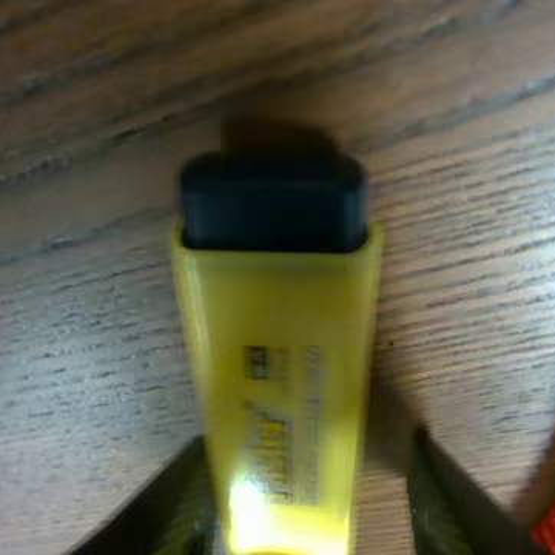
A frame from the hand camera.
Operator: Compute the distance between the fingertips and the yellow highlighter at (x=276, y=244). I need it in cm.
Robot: 5.3
